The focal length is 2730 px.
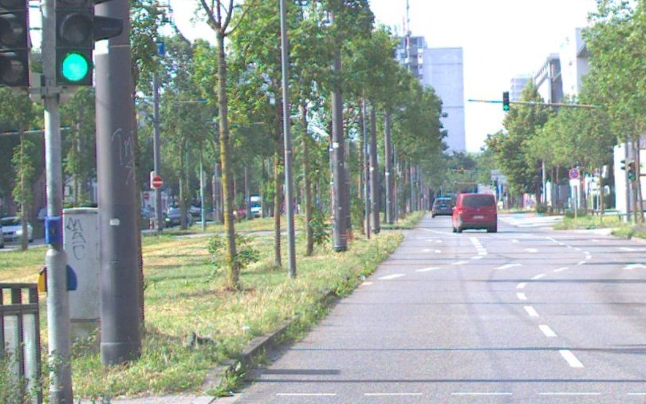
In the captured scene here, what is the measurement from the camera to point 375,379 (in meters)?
24.0

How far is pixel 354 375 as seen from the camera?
24.6 metres

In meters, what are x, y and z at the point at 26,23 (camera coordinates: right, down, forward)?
(-2.09, -1.25, 19.42)

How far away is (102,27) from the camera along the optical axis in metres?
19.4

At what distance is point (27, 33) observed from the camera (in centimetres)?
1946

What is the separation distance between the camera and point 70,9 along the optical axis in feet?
64.8

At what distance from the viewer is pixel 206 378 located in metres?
22.3

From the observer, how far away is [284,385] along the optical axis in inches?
920

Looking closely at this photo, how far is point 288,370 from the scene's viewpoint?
83.4ft

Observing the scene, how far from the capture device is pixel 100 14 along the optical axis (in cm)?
1944
